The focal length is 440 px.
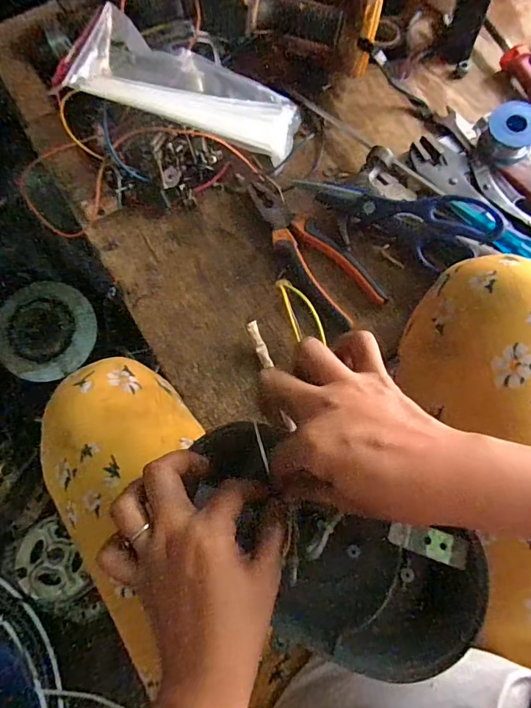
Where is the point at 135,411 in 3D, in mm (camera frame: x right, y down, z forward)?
(-109, 48, 377)

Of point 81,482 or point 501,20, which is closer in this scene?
point 81,482

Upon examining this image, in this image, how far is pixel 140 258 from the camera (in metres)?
0.480

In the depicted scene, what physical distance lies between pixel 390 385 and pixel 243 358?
19.4cm

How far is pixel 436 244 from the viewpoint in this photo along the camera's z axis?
0.424 metres

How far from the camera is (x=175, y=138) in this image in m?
0.457

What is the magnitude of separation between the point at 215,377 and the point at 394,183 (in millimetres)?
281

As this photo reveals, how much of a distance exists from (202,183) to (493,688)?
512 mm

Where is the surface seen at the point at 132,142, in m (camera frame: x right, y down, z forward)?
(-0.136, -0.216, 0.456)

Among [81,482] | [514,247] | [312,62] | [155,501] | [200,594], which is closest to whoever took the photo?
[200,594]

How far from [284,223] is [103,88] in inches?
8.66

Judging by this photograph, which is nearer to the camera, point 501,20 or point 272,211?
point 272,211

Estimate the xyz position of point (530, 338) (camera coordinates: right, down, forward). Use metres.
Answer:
(0.187, -0.011, 0.309)

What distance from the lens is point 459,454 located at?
0.244 metres

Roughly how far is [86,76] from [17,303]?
387mm

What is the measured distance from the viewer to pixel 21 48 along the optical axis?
0.524 m

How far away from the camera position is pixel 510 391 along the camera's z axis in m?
0.316

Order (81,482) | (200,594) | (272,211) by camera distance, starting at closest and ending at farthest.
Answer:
(200,594) < (81,482) < (272,211)

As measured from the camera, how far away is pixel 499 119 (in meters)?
0.458

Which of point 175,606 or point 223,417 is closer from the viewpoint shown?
point 175,606

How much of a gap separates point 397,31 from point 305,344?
46.4 centimetres

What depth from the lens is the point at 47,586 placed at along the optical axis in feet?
2.011

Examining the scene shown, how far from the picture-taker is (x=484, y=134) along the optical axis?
48.1 centimetres
